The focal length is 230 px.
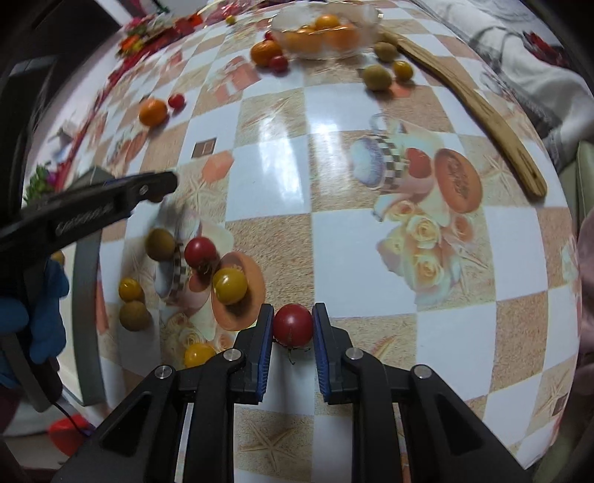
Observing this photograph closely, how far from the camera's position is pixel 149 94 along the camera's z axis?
0.256 meters

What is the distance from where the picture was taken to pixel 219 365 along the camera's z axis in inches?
2.62

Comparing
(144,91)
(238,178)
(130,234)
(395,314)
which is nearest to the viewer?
(395,314)

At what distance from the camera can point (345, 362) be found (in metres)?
0.070

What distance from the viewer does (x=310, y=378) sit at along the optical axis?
0.409 feet

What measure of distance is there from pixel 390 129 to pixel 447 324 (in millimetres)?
142

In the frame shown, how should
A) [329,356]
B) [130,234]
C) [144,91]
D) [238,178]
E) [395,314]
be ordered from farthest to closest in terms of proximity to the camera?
[144,91] > [130,234] > [238,178] > [395,314] > [329,356]

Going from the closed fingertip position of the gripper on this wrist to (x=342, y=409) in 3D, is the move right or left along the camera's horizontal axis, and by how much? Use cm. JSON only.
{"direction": "right", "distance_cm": 3.1}

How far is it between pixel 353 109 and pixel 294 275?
0.458 ft

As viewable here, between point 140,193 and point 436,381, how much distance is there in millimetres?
181

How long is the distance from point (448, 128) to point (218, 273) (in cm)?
20.7

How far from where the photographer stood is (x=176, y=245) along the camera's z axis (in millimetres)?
167

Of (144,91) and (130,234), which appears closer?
(130,234)

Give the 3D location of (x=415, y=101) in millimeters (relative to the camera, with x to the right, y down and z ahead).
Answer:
(108, -132, 144)

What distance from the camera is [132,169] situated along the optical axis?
211 millimetres

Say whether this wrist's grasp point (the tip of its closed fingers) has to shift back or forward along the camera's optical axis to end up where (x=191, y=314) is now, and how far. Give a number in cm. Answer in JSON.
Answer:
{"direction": "forward", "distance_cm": 2.3}

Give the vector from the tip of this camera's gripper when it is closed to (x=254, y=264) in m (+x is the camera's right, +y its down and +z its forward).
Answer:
(-0.025, -0.029, 0.018)

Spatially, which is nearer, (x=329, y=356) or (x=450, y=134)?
(x=329, y=356)

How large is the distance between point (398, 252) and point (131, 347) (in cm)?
23.5

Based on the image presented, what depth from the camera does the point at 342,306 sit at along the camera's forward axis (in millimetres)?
129

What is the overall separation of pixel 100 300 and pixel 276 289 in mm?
212

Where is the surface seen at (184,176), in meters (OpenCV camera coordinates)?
(-0.096, -0.069, 0.181)

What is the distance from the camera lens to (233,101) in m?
0.188

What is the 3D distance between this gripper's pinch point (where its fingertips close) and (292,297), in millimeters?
13

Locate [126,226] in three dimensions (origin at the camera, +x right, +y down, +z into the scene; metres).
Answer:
(-0.172, -0.028, 0.191)

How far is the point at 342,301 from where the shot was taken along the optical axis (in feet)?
0.426

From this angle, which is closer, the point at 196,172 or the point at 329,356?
the point at 329,356
